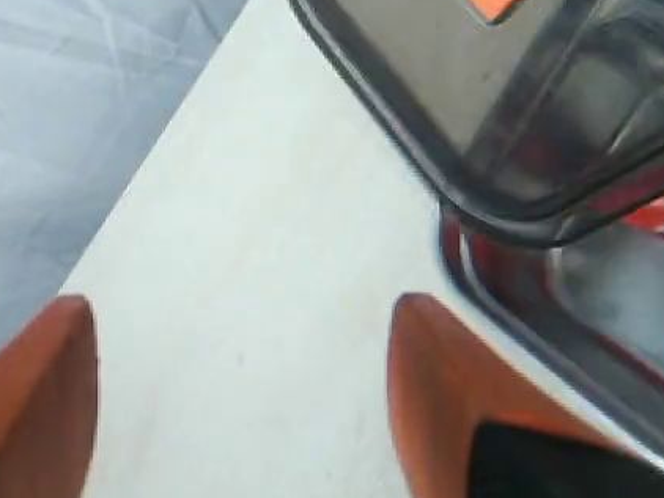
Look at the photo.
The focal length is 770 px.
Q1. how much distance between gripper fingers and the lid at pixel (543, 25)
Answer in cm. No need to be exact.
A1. 23 centimetres.

